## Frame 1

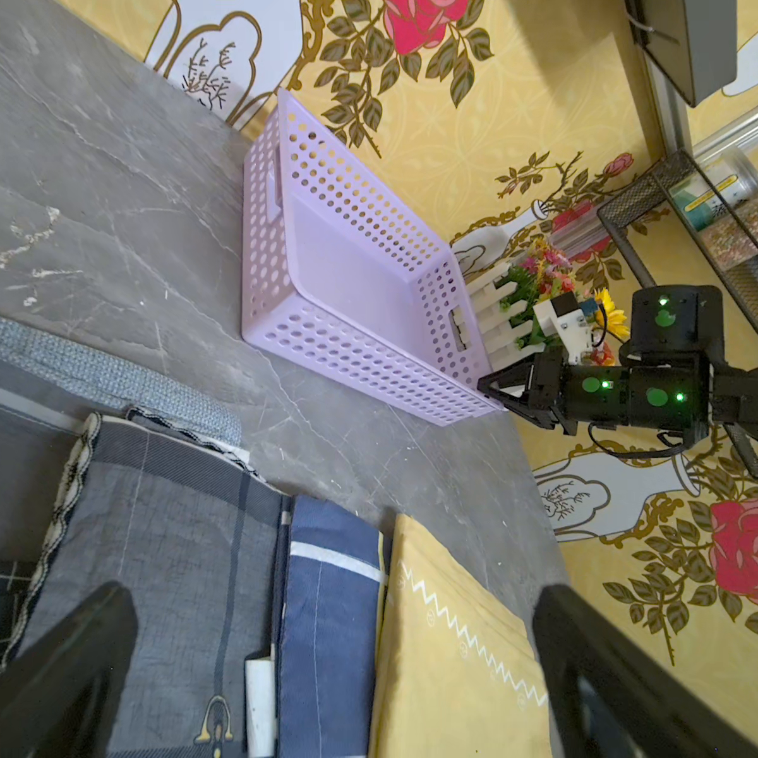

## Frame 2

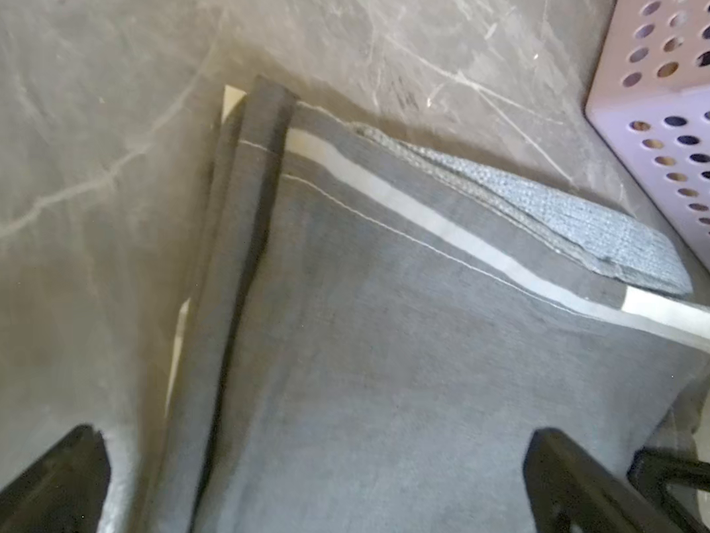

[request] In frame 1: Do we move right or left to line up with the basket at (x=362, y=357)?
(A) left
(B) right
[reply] (B) right
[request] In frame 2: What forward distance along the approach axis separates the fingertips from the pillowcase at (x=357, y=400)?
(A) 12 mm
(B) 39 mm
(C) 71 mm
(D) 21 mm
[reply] (B) 39 mm
